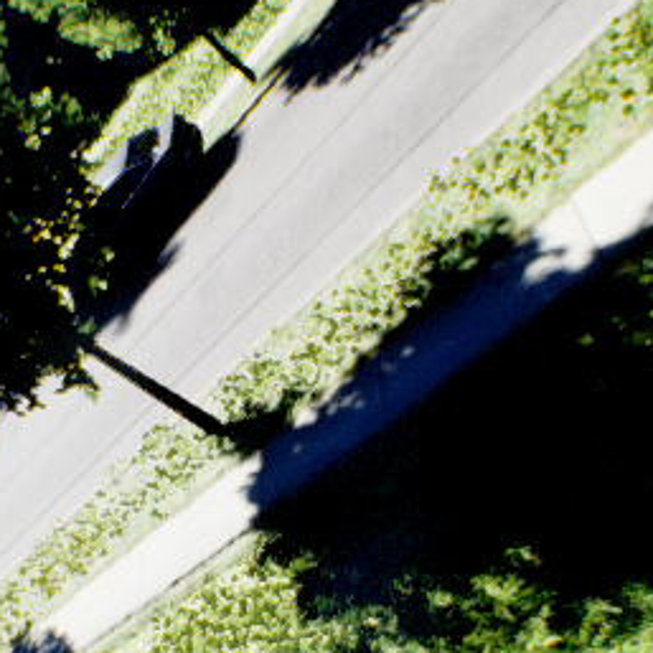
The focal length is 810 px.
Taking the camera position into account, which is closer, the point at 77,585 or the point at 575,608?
the point at 575,608

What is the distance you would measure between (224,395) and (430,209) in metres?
3.51

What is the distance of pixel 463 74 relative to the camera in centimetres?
1121

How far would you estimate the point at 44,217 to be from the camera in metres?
9.06

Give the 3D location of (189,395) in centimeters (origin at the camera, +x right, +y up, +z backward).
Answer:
(-211, -108, -1210)

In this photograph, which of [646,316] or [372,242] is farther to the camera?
[372,242]

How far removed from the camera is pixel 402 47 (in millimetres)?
13466

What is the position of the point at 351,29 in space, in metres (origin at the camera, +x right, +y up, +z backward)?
(0.30, 5.16, -16.07)

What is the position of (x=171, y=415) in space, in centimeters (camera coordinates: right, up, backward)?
(-241, -140, -1217)

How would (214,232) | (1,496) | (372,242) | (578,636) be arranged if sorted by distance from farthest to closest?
(1,496)
(214,232)
(372,242)
(578,636)

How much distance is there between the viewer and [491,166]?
9.10 meters

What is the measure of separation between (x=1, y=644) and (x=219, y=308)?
20.9 ft

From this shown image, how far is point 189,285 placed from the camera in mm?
15020

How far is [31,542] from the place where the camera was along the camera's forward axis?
1381 cm

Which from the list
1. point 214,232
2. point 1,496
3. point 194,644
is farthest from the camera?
point 1,496

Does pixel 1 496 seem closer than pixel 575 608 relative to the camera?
No

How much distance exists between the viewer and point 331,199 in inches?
480

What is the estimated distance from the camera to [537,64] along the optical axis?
9.92 metres

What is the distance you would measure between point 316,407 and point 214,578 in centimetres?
215

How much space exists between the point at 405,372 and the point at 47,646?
261 inches

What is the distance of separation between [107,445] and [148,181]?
21.7 ft

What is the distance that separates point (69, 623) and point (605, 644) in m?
8.10

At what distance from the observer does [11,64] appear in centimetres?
3322
